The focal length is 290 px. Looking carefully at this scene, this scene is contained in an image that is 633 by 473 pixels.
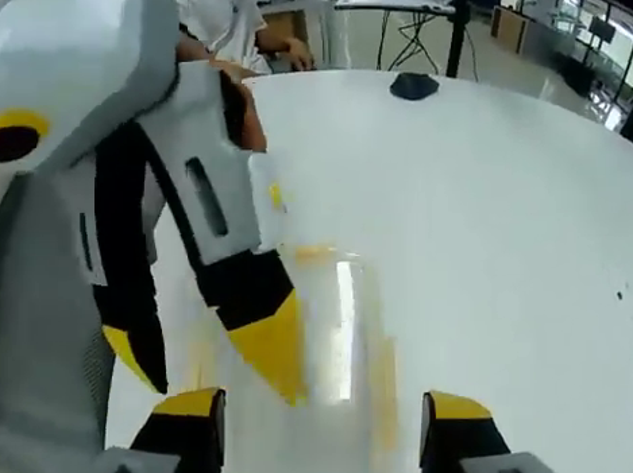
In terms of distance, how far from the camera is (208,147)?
79 millimetres

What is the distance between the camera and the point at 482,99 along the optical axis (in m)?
0.438

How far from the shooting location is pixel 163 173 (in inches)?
3.24

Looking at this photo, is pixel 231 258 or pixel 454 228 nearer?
pixel 231 258

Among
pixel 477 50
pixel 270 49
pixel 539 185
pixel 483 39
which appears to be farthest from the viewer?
pixel 483 39

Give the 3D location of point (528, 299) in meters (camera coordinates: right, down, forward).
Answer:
(0.209, 0.059, 0.218)

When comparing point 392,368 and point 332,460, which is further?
point 392,368

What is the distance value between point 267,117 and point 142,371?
39.0cm

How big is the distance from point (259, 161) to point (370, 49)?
301.9 centimetres

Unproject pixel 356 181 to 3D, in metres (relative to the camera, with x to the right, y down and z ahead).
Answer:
(0.046, -0.063, 0.317)

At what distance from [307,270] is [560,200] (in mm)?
363

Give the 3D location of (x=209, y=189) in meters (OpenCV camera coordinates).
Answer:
(-0.033, -0.015, 0.084)

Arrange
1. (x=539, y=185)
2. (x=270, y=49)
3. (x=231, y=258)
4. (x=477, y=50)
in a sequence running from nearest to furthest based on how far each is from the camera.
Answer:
1. (x=231, y=258)
2. (x=539, y=185)
3. (x=270, y=49)
4. (x=477, y=50)

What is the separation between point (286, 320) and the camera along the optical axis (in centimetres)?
9.6

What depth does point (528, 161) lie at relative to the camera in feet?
1.093

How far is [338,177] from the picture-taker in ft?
1.058

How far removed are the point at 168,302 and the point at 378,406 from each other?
21.3 cm

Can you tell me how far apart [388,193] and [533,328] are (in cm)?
21.0

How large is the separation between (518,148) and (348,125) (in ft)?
0.895

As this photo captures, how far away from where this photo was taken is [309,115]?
0.409m

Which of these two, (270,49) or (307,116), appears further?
(270,49)

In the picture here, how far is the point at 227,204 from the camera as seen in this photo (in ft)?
0.269

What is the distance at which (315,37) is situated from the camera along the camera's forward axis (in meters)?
1.645
